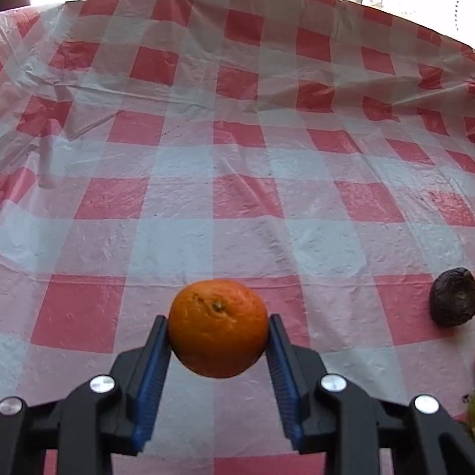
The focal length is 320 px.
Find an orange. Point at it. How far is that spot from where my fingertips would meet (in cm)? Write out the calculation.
Where the fingertips would meet: pixel (218, 329), depth: about 13.1 cm
Orange: pixel (219, 322), depth: about 9.7 cm
Forward = object depth - fingertip depth = 9.7 - 13.1 = -3.4 cm
Right of the fingertips: about 0.0 cm
Down from the fingertips: about -1.1 cm
Straight-line distance = sqrt(forward^2 + right^2 + down^2) = sqrt((-3.4)^2 + 0.0^2 + (-1.1)^2) = 3.6 cm
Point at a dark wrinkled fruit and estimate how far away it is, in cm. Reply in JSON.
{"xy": [456, 292], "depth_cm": 16.7}
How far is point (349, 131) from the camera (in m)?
0.354
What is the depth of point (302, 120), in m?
0.365
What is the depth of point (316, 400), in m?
0.070
